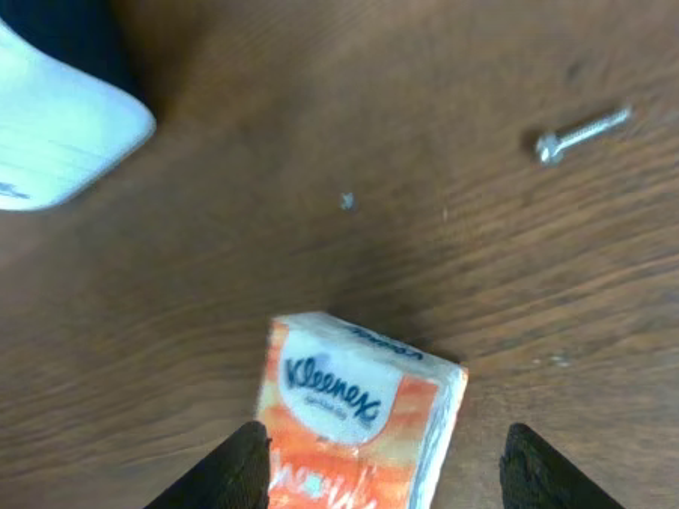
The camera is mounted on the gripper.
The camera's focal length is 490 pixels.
Q: After trading the spots of the white scanner near (29,118) and the small orange packet near (360,398), which way would the small orange packet near (360,398) have moved in the picture, left or right?
A: Left.
Q: Suppose a coordinate system puts the white scanner near (29,118) at a higher x than the small orange packet near (360,398). Toward which image side, left or right, does x increase?
A: Left.
Q: Starting a slow upward pan at the bottom of the picture, which would a viewer see before the other: the small orange packet near (360,398) or the white scanner near (29,118)?
A: The small orange packet.
